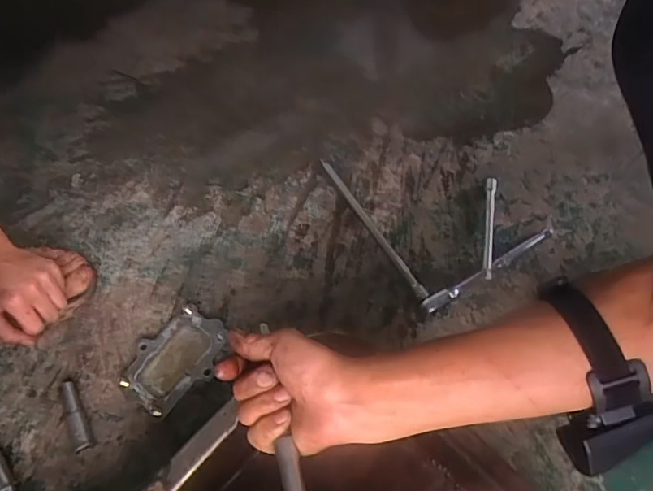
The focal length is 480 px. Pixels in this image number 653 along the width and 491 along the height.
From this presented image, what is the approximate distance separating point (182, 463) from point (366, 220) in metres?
0.355

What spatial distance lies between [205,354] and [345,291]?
7.12 inches

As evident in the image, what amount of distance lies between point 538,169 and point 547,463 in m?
0.360

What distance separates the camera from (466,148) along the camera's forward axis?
2.185ft

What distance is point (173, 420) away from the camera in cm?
52.2

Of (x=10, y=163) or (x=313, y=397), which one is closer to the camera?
(x=313, y=397)

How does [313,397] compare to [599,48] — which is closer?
[313,397]

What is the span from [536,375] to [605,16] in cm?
69.1

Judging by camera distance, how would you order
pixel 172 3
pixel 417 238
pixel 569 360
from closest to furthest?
pixel 569 360 < pixel 417 238 < pixel 172 3

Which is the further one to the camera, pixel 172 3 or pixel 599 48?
pixel 172 3

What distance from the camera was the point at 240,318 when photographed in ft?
1.898

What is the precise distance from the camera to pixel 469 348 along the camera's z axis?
32.6 cm

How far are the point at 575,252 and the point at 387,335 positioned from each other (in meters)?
0.253

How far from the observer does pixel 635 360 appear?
0.297 metres

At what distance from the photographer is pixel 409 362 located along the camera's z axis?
339 millimetres

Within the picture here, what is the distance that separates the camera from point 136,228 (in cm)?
64.2

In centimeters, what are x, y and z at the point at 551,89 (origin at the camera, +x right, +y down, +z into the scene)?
(33.3, -23.1, 70.4)

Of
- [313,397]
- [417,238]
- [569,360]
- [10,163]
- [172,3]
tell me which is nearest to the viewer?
[569,360]

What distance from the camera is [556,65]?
2.336ft

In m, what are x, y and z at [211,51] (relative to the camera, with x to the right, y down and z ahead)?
(-0.185, -0.312, 0.767)

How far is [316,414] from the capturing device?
1.121 feet

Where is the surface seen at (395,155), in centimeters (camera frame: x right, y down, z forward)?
(9.7, -12.6, 66.9)

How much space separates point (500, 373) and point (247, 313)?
0.341 meters
